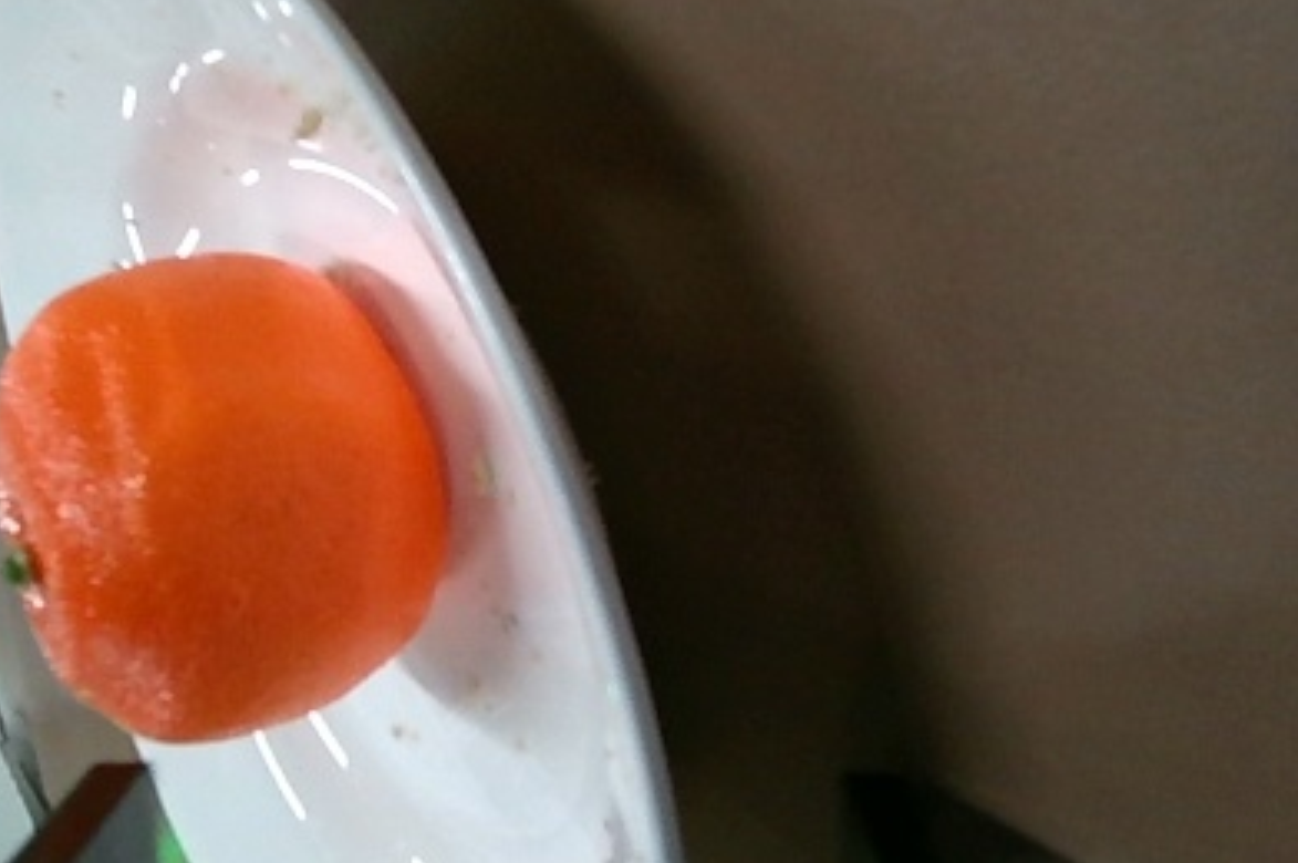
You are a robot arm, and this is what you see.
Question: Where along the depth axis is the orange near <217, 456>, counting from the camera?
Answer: About 16.3 centimeters from the camera.

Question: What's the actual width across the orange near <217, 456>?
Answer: Best guess: 5.9 centimeters.

